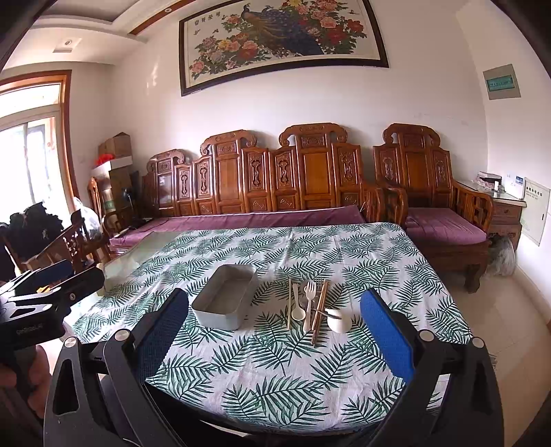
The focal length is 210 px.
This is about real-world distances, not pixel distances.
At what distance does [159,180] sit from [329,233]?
1.768 m

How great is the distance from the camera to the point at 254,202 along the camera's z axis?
5.424 feet

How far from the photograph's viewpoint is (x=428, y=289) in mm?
451

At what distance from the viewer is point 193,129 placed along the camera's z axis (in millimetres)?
1654

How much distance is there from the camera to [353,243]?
755 millimetres

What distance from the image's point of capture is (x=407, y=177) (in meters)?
1.327

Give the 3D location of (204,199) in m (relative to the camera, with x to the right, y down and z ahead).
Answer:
(-0.599, -0.285, 1.751)

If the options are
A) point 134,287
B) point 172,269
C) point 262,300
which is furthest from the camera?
point 172,269

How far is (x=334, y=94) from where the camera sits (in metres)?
1.317

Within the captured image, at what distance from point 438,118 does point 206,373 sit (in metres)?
2.071

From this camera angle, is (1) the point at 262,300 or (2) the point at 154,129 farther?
(2) the point at 154,129

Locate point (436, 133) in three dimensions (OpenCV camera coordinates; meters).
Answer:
(1.285, -0.778, 1.171)

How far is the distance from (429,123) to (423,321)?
1.631 meters

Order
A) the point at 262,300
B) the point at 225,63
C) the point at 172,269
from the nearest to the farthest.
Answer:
the point at 262,300
the point at 172,269
the point at 225,63

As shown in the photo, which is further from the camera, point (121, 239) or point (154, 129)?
point (154, 129)

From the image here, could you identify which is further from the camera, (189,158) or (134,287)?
(189,158)

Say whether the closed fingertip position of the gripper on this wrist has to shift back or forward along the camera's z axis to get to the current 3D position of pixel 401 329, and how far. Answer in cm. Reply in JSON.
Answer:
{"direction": "back", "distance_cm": 5.5}

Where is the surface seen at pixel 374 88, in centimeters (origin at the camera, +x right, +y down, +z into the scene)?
(76.6, -110.1, 121.8)

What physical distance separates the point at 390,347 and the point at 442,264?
1.176 meters

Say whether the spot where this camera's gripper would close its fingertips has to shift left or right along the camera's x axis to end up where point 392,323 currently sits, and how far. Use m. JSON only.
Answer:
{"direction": "right", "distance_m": 0.054}

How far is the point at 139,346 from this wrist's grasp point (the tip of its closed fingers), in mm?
86

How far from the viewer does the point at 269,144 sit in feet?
5.189

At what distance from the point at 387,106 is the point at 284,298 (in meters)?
1.590

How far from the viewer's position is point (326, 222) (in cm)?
126.6

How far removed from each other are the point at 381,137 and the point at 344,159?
368 mm

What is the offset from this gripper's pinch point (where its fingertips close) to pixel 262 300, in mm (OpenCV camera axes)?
(-30, 142, 404)

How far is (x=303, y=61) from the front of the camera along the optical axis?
4.060ft
